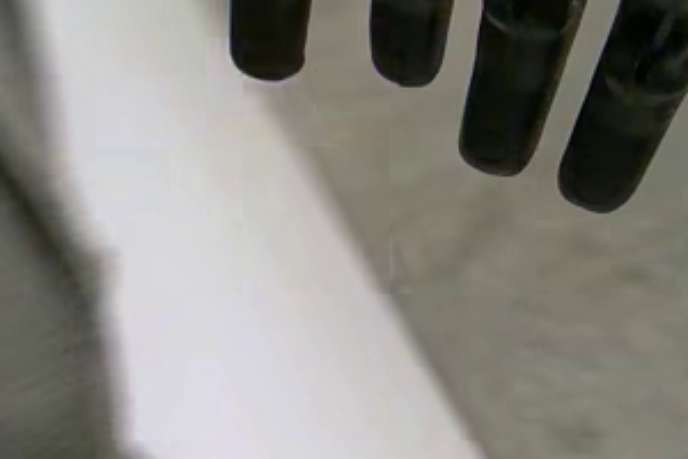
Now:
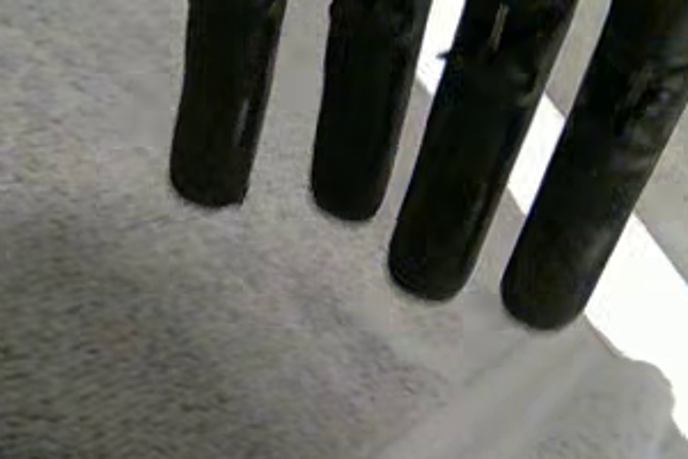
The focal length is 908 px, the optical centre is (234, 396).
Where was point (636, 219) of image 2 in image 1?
out of view
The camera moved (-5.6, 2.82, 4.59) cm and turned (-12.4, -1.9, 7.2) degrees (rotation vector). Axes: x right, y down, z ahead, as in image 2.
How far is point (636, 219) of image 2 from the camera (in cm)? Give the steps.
Match in image 1: out of view, so can't triangulate
Depth ≈ 62.9 cm
